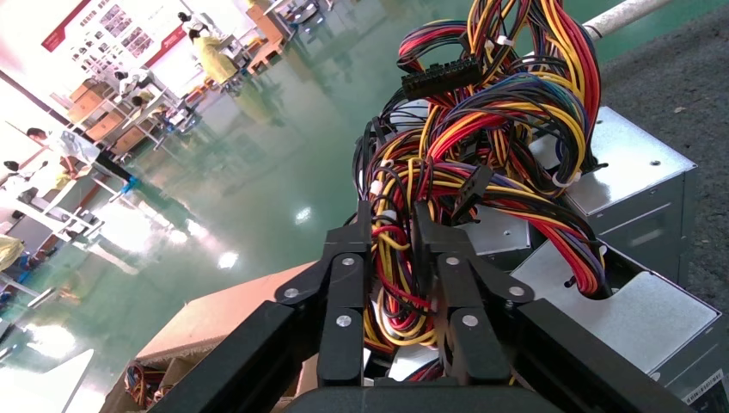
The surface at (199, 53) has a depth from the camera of 7.04 m.
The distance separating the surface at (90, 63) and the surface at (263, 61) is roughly 3.41 m.
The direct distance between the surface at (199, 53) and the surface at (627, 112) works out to 7.98 m.
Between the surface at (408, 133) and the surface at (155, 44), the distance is 8.90 m.
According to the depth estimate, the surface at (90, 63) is 7.26 m from the camera.
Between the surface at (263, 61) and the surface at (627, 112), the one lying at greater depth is the surface at (263, 61).
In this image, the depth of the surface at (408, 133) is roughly 0.32 m.
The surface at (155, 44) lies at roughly 7.42 m from the camera.
